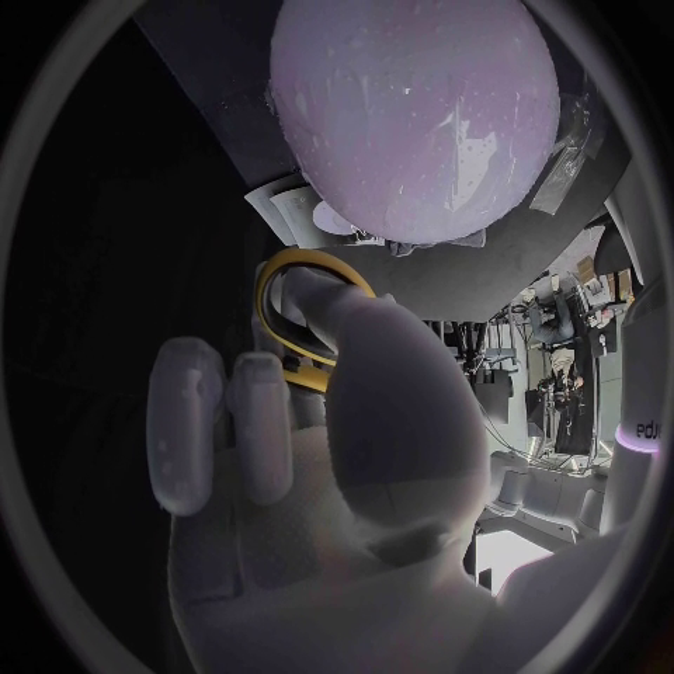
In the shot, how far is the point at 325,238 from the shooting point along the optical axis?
1.118 feet

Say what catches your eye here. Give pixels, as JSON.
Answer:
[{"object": "balloon", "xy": [414, 114]}]

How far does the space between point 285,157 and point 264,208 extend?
0.09m

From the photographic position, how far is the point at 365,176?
0.07 m

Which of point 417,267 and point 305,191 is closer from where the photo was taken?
point 305,191

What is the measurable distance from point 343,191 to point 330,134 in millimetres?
26

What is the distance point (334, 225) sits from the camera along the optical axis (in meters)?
0.31

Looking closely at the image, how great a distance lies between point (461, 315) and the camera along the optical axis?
0.53 m

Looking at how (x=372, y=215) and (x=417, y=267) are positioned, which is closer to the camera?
(x=372, y=215)

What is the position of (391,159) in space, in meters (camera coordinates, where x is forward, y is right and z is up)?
(0.061, 0.024, 0.057)

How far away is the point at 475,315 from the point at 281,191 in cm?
61.3

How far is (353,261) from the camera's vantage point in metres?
0.40

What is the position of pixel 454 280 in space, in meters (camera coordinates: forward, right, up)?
(0.390, 0.292, 0.107)

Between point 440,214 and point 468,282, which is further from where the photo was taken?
point 468,282

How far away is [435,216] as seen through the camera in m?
0.08

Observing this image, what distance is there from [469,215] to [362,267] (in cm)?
34.5

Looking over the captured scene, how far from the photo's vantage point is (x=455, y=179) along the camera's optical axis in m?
0.06

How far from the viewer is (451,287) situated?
1.364 ft
